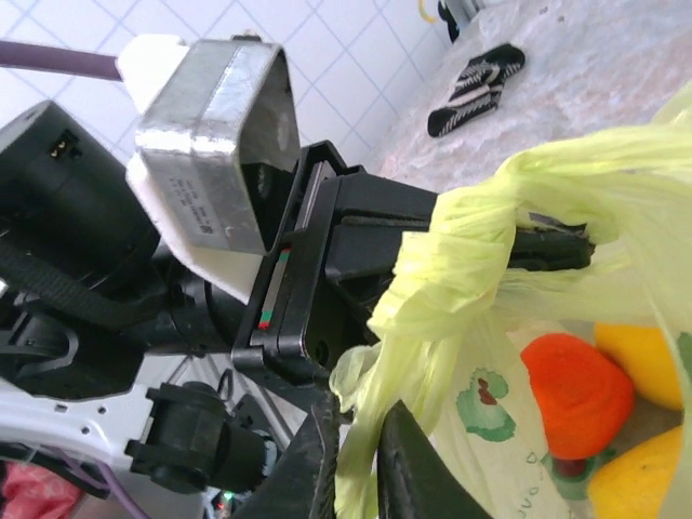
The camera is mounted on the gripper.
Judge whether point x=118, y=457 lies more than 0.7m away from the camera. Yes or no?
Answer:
no
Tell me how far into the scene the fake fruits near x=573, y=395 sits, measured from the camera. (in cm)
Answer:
It's 25.8cm away.
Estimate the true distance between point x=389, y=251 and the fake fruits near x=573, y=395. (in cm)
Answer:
roughly 19.8cm
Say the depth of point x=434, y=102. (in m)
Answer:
I'd estimate 0.667m.
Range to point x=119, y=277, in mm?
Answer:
Depth: 167mm.
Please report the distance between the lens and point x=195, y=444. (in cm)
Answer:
I'd say 37.2cm.
